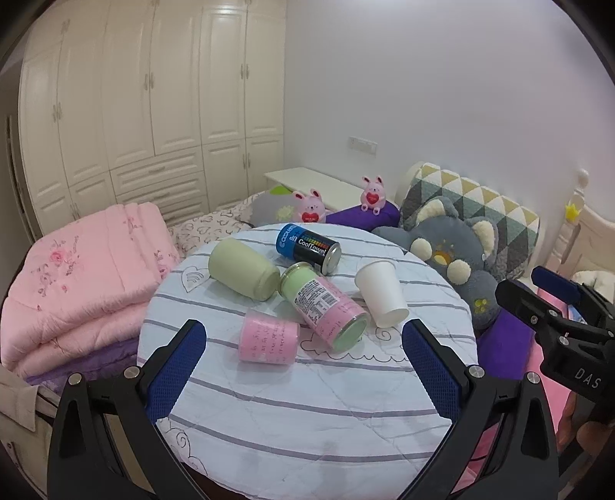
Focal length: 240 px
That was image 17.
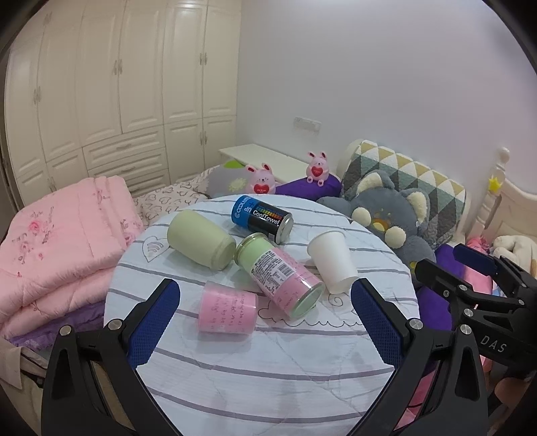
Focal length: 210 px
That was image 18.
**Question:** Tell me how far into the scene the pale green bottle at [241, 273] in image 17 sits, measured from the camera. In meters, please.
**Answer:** 0.344 m.

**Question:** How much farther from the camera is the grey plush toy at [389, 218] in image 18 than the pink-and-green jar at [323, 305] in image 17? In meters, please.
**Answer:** 0.454 m.

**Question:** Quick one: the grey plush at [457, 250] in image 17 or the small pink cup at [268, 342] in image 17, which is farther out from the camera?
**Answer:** The grey plush.

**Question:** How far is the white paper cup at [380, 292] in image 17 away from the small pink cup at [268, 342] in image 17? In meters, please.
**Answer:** 0.170 m.

